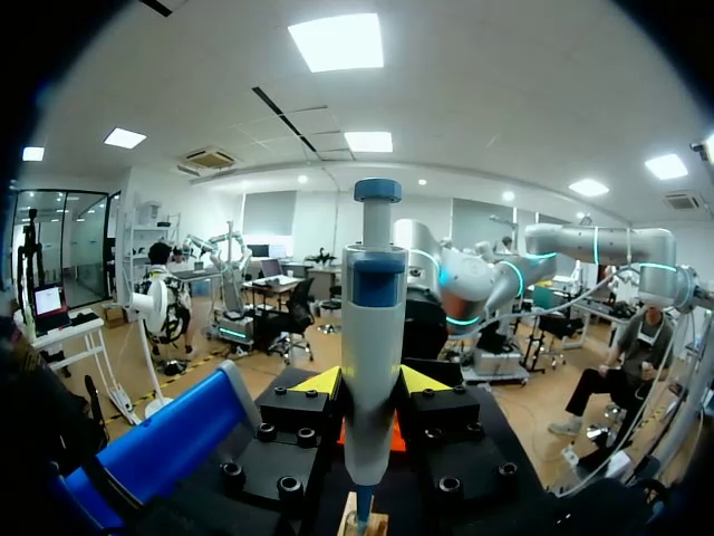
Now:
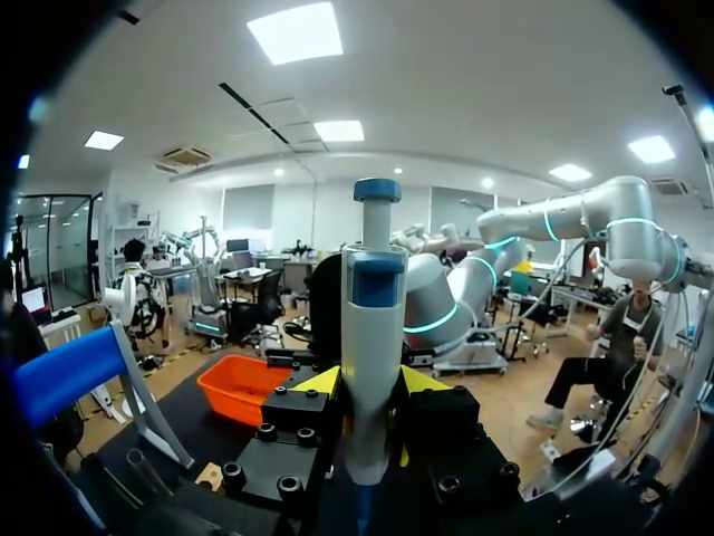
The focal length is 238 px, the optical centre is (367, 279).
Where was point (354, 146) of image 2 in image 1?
[381, 157]
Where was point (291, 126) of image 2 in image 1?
[321, 135]
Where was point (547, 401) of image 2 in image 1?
[567, 409]
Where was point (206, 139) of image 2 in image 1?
[232, 142]
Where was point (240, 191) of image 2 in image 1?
[261, 196]
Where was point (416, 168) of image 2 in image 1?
[439, 179]
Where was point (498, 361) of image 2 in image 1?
[520, 372]
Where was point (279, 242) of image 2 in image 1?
[300, 249]
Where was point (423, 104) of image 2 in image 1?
[454, 119]
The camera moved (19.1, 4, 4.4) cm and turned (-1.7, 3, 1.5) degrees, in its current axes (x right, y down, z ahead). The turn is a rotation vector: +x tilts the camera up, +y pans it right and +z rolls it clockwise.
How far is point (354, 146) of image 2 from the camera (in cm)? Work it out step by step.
Same point in image 1: (381, 157)
Lens distortion: too large to triangulate
Depth by eye ≈ 325.3 cm
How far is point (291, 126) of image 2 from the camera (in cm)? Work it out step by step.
Same point in image 1: (321, 135)
Lens distortion: too large to triangulate
Depth by eye ≈ 246.7 cm
